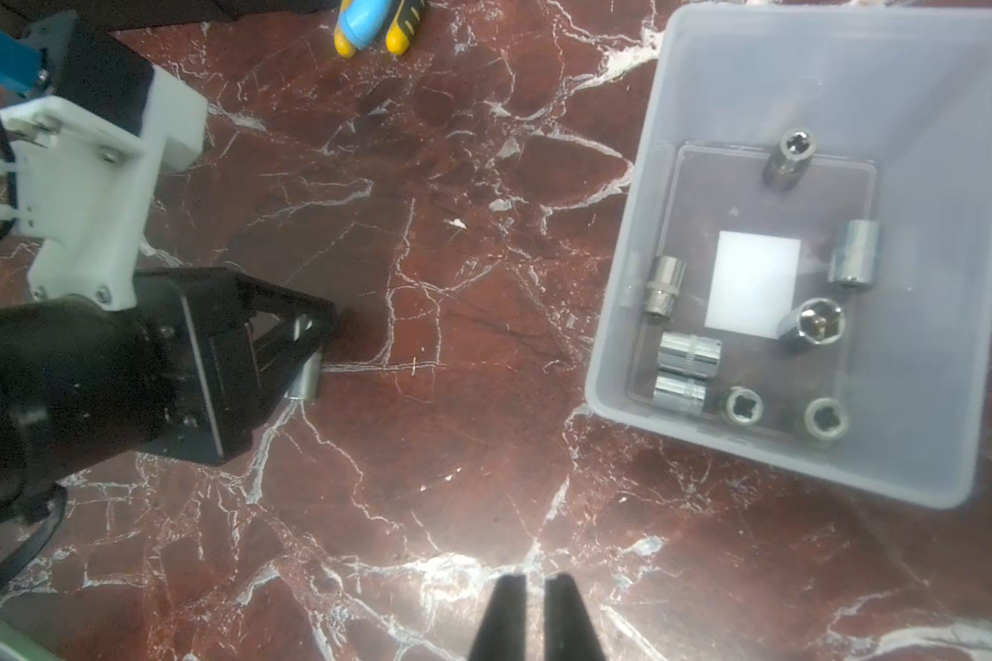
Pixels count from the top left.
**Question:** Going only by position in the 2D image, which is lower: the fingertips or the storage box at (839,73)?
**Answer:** the fingertips

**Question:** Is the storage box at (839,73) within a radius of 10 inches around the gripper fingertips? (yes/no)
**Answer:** yes

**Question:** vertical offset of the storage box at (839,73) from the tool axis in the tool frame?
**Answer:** 3.8 inches up

